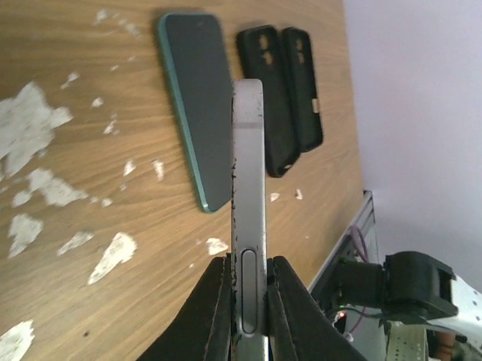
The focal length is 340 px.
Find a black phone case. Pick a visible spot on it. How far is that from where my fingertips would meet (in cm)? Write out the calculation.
Where the fingertips would meet: pixel (250, 277), depth ≈ 9.5 cm
Black phone case: pixel (260, 46), depth ≈ 34.8 cm
Ahead = object depth - fingertip depth = 34.8 - 9.5 = 25.3 cm
Right of the fingertips ≈ 1.2 cm
Down from the fingertips ≈ -14.4 cm
Total distance = √(ahead² + right² + down²) = √(25.3² + 1.2² + (-14.4)²) = 29.1 cm
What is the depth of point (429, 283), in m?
0.431
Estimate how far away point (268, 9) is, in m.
0.377
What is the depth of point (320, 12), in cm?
53.4
